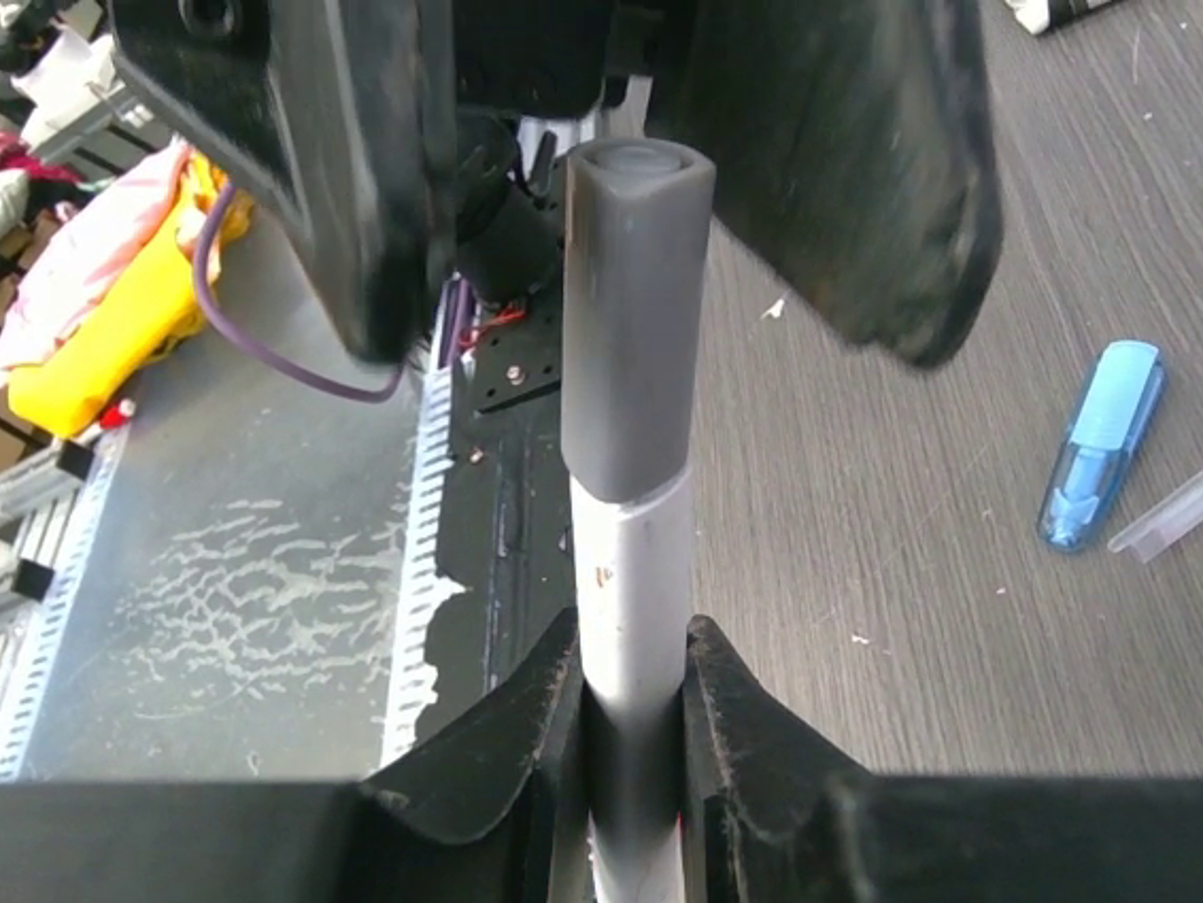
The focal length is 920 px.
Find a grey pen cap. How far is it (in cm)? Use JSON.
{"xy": [638, 181], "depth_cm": 7.1}
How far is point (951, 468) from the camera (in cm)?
38.5
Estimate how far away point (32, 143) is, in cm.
125.4
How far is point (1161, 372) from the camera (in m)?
0.350
